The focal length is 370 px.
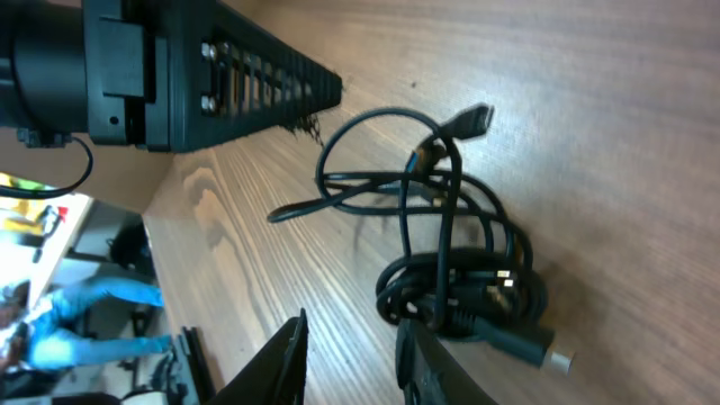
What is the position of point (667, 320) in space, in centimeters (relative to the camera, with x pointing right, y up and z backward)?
(16.5, -6.3, -19.2)

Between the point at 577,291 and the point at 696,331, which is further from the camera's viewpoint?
the point at 577,291

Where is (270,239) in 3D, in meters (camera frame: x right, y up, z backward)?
(-0.105, -0.046, -0.448)

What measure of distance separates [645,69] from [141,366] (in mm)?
2605

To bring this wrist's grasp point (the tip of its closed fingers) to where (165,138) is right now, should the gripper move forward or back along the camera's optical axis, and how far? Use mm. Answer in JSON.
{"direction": "forward", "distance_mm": 51}

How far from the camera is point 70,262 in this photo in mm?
2126

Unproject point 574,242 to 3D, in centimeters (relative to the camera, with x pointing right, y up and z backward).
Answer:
(13.9, -2.6, -23.1)

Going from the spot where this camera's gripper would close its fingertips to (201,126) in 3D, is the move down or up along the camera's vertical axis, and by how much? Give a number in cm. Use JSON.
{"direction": "up", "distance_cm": 6.6}

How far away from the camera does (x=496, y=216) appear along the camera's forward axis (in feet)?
0.85

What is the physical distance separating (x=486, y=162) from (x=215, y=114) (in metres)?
0.21

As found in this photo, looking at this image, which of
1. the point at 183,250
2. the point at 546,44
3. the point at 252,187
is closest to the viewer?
the point at 546,44

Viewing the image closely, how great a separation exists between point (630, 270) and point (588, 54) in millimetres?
155

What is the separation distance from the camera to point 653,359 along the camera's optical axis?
19.1cm

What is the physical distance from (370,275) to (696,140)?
242mm

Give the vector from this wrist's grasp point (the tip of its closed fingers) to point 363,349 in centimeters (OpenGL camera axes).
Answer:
(0.7, -9.2, -21.8)

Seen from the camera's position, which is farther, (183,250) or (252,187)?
(183,250)

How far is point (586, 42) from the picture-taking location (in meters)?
0.26

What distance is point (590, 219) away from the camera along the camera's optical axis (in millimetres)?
229

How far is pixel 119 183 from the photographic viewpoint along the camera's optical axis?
73.4 cm

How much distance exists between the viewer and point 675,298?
19.2 cm

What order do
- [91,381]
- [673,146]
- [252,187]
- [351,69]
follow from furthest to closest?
[91,381], [252,187], [351,69], [673,146]

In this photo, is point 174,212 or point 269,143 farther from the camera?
point 174,212

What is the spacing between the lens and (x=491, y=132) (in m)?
0.29

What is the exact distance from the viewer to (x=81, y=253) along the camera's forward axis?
7.007 feet

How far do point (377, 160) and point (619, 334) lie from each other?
0.24m

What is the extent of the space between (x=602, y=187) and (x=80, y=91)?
284mm

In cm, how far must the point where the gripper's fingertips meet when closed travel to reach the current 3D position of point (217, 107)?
11.6
